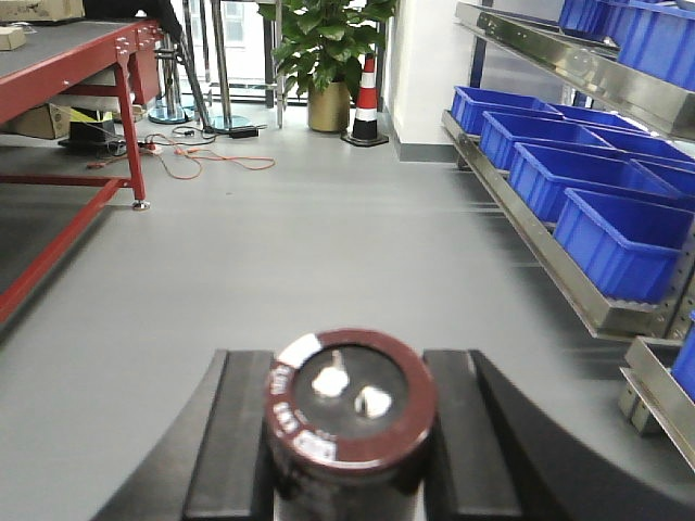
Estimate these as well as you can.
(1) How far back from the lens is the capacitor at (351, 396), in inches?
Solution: 3.8 in
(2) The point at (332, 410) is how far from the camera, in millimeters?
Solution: 94 mm
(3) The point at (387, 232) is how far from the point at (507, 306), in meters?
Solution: 0.642 m
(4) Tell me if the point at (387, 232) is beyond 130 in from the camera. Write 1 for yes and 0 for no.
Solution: 0
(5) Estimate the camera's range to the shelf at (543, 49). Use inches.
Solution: 69.2 in
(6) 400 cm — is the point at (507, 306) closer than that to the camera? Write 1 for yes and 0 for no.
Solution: 1
